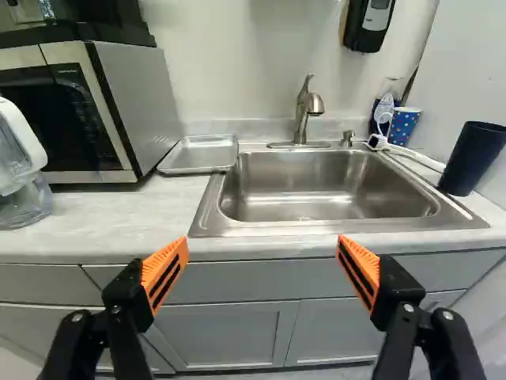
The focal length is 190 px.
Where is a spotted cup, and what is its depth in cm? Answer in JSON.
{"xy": [404, 127], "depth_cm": 67.1}
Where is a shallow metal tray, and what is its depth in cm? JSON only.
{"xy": [200, 154], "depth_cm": 68.0}
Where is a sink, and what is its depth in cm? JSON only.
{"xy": [331, 185], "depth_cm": 79.9}
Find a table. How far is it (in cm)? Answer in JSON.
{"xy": [111, 213], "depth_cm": 42.6}
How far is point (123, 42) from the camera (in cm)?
44.0
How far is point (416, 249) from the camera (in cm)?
36.9
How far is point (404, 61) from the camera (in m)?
0.71
